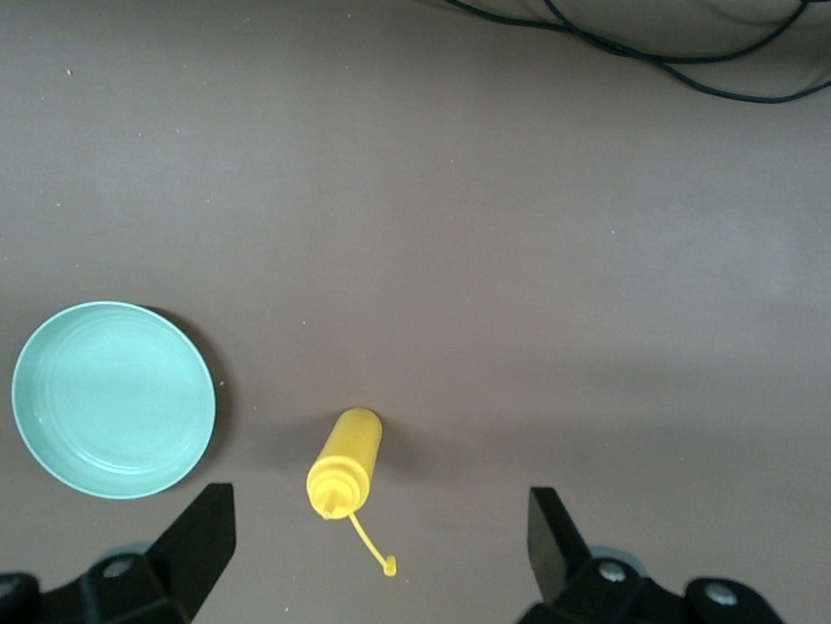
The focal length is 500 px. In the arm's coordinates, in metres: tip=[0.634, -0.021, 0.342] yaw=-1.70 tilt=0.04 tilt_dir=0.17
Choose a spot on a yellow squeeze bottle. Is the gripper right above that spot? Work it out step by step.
Yellow squeeze bottle: at (339, 480)
Where the gripper would land: (408, 346)
Offset right in the picture ≈ -0.048 m
Offset up in the picture ≈ -0.077 m
Picture right, in the arm's axes = (cos(yaw), sin(yaw)) = (cos(-1.70), sin(-1.70)) = (-0.129, -0.992)
Picture up, in the arm's axes = (-sin(yaw), cos(yaw)) = (0.992, -0.129)
Move = offset right × picture right + offset up × picture up = -0.048 × (-0.129, -0.992) + (-0.077) × (0.992, -0.129) = (-0.070, 0.058) m
Goal = tip + move = (0.634, -0.021) + (-0.070, 0.058) = (0.564, 0.037) m
Length of the move = √((-0.070)² + 0.058²) = 0.091 m
Lined up (within 0.02 m)? 0.091 ≥ 0.02, so no
